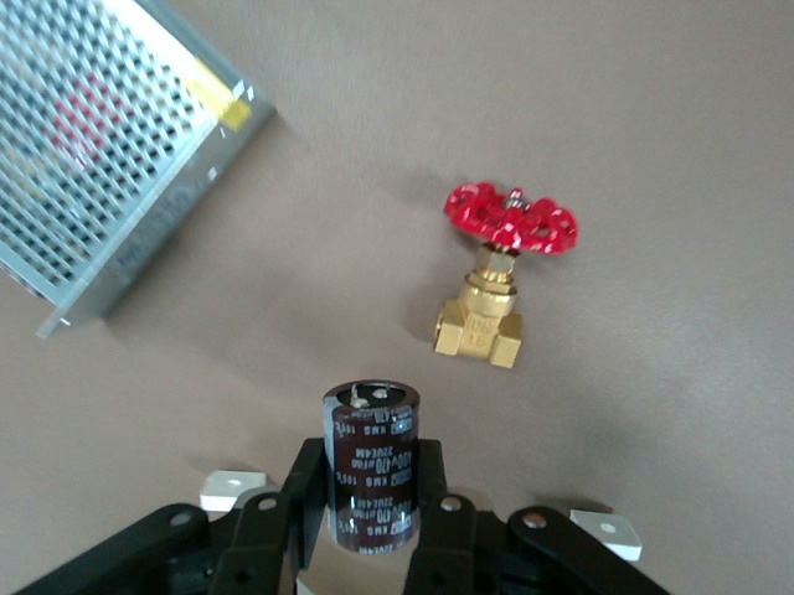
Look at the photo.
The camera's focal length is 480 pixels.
Please, the length of the capacitor at pixel (372, 464) in inches? -> 2.0 inches
how far is the valve at pixel (480, 329) from the capacitor at pixel (372, 464) in real life
Measure in inches. -> 3.3 inches
gripper aperture needed for the capacitor at pixel (372, 464) in inches? -> 1.0 inches
Please report the distance between the lens and the capacitor at pixel (372, 464). Measure in inches. -> 5.4 inches
